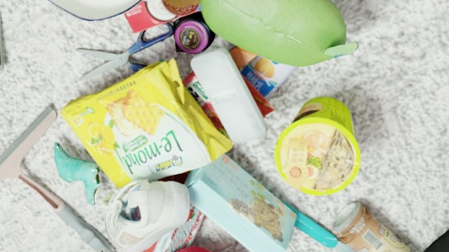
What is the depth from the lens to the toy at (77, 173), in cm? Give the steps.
Edge pixels: (55, 142), (94, 204)
Actual size across the line of sight ≈ 11.1 cm
Size in pixels = √((94 - 55)² + (204 - 142)²) = 73 px
Focal length ≈ 800 px
Depth = focal length · actual size / size in pixels = 800 · 11.1 / 73 = 121.6 cm
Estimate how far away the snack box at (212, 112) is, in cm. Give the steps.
Edge pixels: (183, 80), (272, 112)
Actual size across the line of sight ≈ 13.1 cm
Size in pixels = √((272 - 183)² + (112 - 80)²) = 95 px
Depth = focal length · actual size / size in pixels = 800 · 13.1 / 95 = 110.3 cm
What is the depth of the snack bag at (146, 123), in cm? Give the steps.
Edge pixels: (60, 112), (232, 146)
Actual size across the line of sight ≈ 24.8 cm
Size in pixels = √((232 - 60)² + (146 - 112)²) = 175 px
Depth = focal length · actual size / size in pixels = 800 · 24.8 / 175 = 113.4 cm
